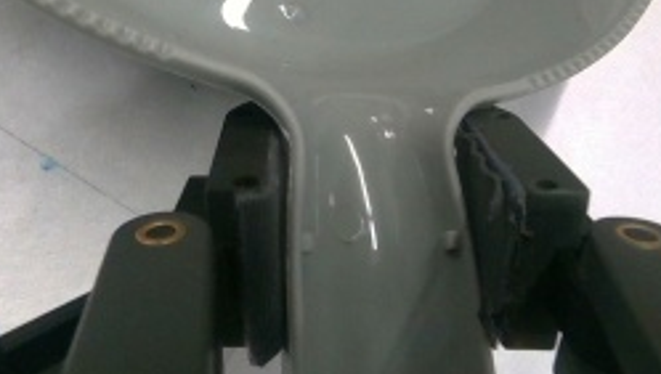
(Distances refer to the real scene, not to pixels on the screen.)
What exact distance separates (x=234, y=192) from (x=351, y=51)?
6.1 centimetres

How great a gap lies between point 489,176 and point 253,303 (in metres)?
0.039

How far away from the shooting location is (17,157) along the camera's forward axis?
109mm

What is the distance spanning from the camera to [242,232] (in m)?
0.077

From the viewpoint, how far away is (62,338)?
0.069m

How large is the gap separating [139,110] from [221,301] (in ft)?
0.187

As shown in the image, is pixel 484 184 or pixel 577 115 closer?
pixel 484 184

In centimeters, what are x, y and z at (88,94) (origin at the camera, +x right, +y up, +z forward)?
(-4.9, 1.9, 11.6)

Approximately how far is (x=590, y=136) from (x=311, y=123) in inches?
3.71

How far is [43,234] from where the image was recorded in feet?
0.354

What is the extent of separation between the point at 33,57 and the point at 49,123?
0.014m

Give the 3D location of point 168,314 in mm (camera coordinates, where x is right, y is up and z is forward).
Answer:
(-17, -14, 61)

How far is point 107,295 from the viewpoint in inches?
2.49

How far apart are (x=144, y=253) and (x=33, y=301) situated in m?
0.048

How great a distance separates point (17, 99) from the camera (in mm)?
111

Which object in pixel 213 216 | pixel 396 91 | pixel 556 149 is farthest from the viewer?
pixel 556 149

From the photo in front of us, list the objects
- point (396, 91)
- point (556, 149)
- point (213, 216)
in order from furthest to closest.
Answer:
1. point (556, 149)
2. point (396, 91)
3. point (213, 216)

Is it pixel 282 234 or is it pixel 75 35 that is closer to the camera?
pixel 282 234

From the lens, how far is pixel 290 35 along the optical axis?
124 mm

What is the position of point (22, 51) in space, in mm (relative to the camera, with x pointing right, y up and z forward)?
(-61, 27, 113)

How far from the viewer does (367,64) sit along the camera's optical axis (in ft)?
0.403

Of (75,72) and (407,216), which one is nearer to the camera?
(407,216)

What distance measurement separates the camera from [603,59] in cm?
16.3
